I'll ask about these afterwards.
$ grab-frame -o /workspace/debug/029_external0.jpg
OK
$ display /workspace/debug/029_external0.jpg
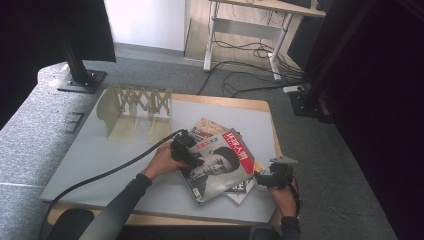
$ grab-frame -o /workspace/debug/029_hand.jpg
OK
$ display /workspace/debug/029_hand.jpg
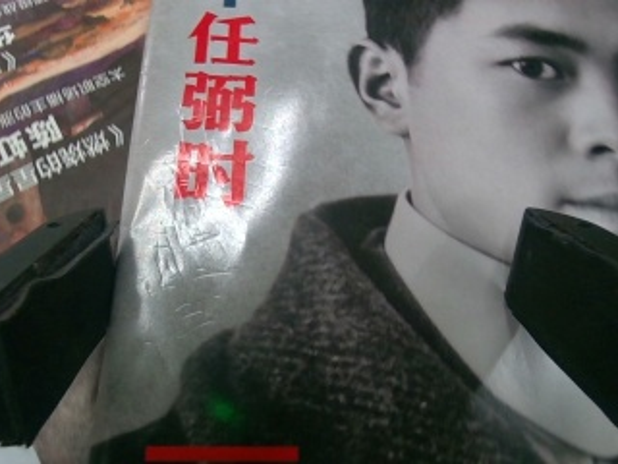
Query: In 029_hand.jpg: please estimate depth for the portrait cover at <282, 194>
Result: The portrait cover at <282, 194> has a depth from the camera of 0.094 m.
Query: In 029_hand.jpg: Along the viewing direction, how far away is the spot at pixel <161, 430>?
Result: From where the picture was taken, the spot at pixel <161, 430> is about 0.079 m away.
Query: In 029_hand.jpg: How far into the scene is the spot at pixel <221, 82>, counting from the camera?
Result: In camera coordinates, the spot at pixel <221, 82> has a depth of 0.099 m.
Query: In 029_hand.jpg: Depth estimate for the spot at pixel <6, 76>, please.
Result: The z-distance from the camera to the spot at pixel <6, 76> is 0.105 m.
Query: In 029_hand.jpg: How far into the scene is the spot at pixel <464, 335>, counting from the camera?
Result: The estimated depth of the spot at pixel <464, 335> from the camera is 0.091 m.
